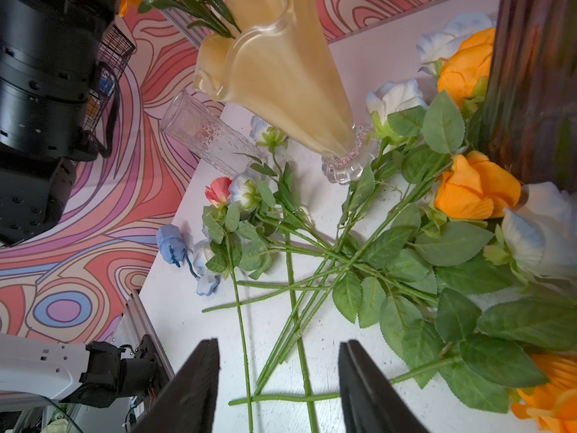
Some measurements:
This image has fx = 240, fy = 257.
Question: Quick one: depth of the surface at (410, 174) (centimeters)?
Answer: The surface at (410, 174) sits about 27.9 cm away.

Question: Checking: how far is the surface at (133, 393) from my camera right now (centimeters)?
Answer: It's 46.9 cm away.

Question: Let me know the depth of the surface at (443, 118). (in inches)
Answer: It's roughly 9.4 in from the lens.

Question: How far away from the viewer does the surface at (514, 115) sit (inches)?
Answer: About 6.8 in from the camera.

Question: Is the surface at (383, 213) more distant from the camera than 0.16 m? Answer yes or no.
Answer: yes

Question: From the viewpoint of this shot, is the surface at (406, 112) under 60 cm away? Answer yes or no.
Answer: yes

